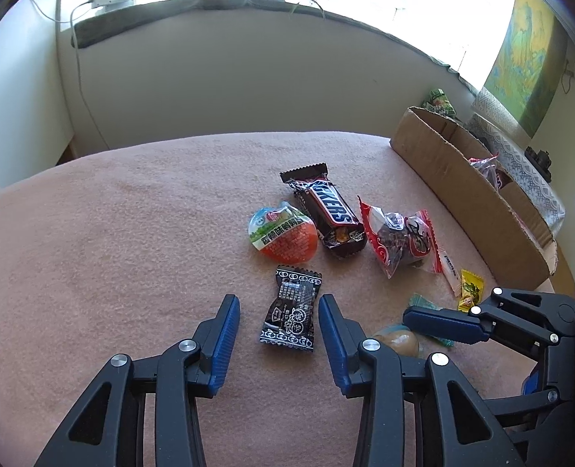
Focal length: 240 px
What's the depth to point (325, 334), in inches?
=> 4.0
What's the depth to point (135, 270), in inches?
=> 4.8
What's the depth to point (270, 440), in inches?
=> 3.2
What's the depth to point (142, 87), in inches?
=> 16.2
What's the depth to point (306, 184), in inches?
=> 7.1
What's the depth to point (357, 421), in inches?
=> 3.7
